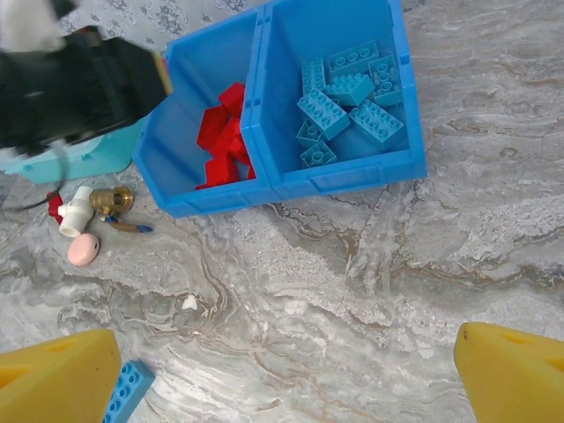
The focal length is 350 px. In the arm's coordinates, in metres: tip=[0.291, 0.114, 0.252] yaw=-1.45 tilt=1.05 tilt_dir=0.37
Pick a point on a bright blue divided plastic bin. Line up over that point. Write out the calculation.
Bright blue divided plastic bin: at (259, 48)
Going straight down, the gripper lands at: (402, 395)
Offset right in the image ≈ -0.074 m
Offset up in the image ≈ 0.341 m
Image right, in the arm's axes = (cos(yaw), sin(yaw)) = (cos(-1.45), sin(-1.45)) = (0.121, -0.993)
Image up, in the arm's axes = (-sin(yaw), cos(yaw)) = (0.993, 0.121)
Move = offset right × image right + offset up × image up = -0.074 × (0.121, -0.993) + 0.341 × (0.993, 0.121) = (0.330, 0.115) m
Target = tip + move = (0.291, 0.114) + (0.330, 0.115) = (0.621, 0.229) m
Distance to move = √(0.330² + 0.115²) = 0.349 m
Lined up before the move (within 0.02 m)? 0.349 ≥ 0.02, so no
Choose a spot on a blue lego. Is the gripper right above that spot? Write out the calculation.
Blue lego: at (326, 115)
Going straight down, the gripper lands at: (402, 395)
Offset right in the image ≈ -0.023 m
Offset up in the image ≈ 0.278 m
Image right, in the arm's axes = (cos(yaw), sin(yaw)) = (cos(-1.45), sin(-1.45)) = (0.121, -0.993)
Image up, in the arm's axes = (-sin(yaw), cos(yaw)) = (0.993, 0.121)
Move = offset right × image right + offset up × image up = -0.023 × (0.121, -0.993) + 0.278 × (0.993, 0.121) = (0.273, 0.056) m
Target = tip + move = (0.291, 0.114) + (0.273, 0.056) = (0.564, 0.170) m
Distance to move = √(0.273² + 0.056²) = 0.279 m
Lined up (within 0.02 m)? 0.279 ≥ 0.02, so no
